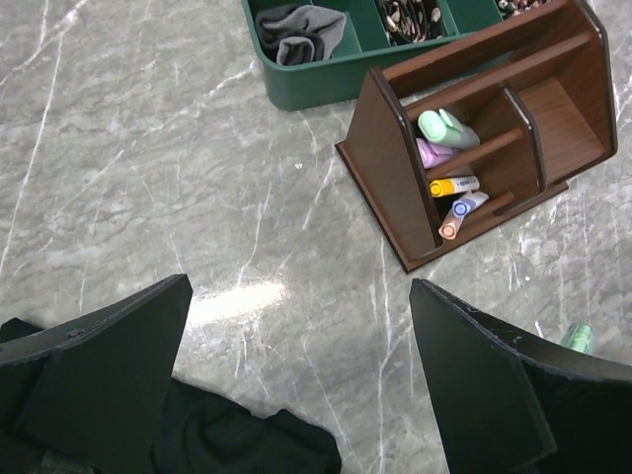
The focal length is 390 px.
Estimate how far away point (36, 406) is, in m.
0.068
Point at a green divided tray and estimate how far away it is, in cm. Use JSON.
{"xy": [303, 86], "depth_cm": 35.8}
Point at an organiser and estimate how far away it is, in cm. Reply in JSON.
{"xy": [538, 109], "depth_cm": 33.0}
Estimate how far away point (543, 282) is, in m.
0.386
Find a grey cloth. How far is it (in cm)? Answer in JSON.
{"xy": [301, 34], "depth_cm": 34.0}
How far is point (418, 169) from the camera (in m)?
0.273
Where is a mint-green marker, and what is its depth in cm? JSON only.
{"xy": [441, 127], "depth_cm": 25.7}
